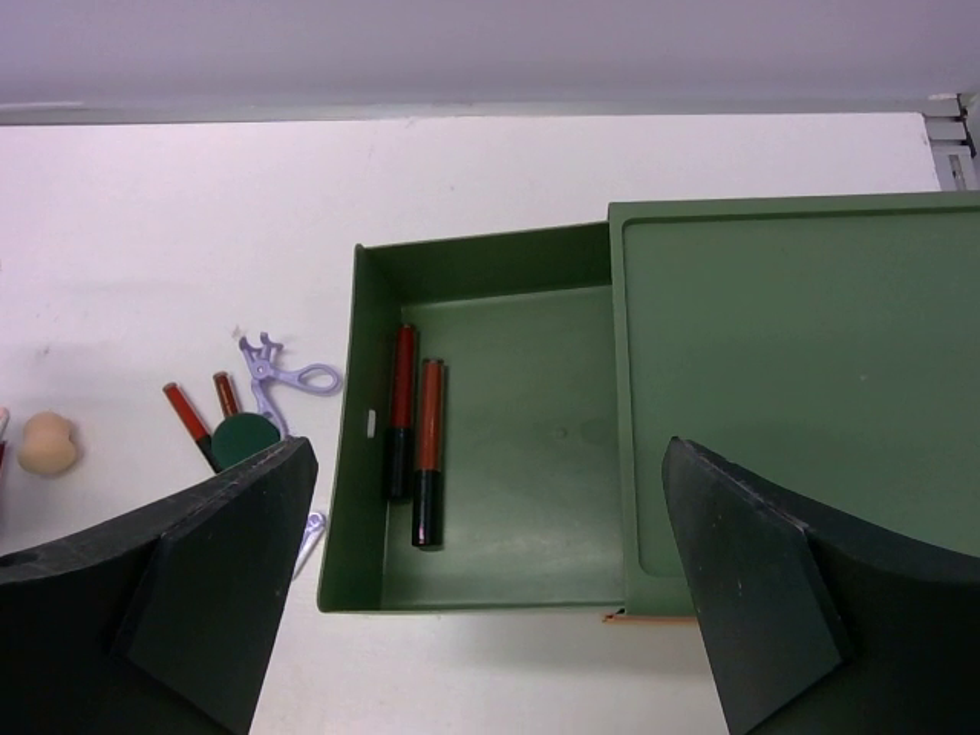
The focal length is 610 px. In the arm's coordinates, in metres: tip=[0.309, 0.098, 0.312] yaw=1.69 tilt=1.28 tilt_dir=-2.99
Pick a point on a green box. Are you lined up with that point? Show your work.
Green box: pixel (798, 336)
Going straight down, the gripper lands at: (527, 544)
Gap right in the picture: about 0.123 m
Gap up in the picture: about 0.074 m
Picture right, in the arm's axes = (cos(yaw), sin(yaw)) = (cos(1.69), sin(1.69)) = (-0.119, 0.993)
Picture up, in the arm's axes = (-sin(yaw), cos(yaw)) = (-0.993, -0.119)
Move = gap right * picture right + gap up * picture up = 0.123 * (-0.119, 0.993) + 0.074 * (-0.993, -0.119) = (-0.088, 0.113) m
New position = tip + move = (0.309, 0.098) + (-0.088, 0.113) = (0.221, 0.211) m
Distance to move = sqrt((-0.088)^2 + 0.113^2) = 0.143 m
Lined up (within 0.02 m)? 0.143 >= 0.02, so no
